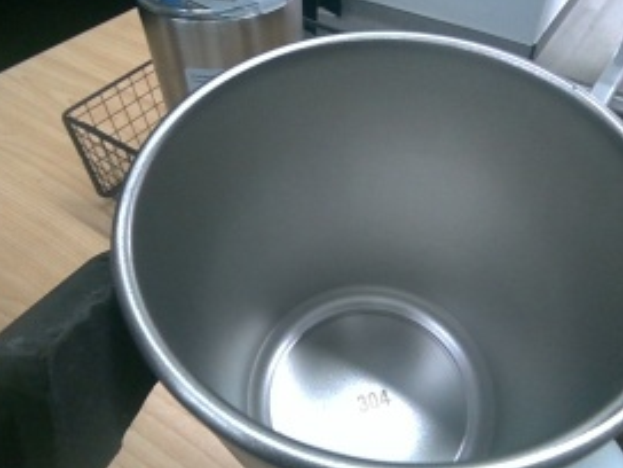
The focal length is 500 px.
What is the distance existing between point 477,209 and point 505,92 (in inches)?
1.05

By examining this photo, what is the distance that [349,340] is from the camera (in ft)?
0.426

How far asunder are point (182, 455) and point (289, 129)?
22.3 centimetres

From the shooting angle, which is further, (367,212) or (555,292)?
(367,212)

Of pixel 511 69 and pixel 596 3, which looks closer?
pixel 511 69

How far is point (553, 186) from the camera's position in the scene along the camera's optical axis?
0.302 feet

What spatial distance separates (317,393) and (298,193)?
4.8cm

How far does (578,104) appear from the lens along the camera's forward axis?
8.3 centimetres

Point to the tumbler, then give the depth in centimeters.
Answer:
(216, 21), 24.2 centimeters

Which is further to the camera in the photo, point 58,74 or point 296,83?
point 58,74

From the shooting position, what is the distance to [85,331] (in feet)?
0.220

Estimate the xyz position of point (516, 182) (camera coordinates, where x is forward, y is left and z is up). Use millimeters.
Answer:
(98, -41, 10)

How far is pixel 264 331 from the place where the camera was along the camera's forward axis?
0.402ft

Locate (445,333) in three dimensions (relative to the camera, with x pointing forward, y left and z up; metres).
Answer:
(0.127, -0.035, -0.026)

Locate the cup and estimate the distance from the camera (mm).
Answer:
(395, 258), 128 mm

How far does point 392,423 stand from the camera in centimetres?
11.2

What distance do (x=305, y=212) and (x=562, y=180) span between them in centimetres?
5.5

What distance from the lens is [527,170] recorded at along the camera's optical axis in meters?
0.096

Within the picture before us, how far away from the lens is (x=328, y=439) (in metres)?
0.110
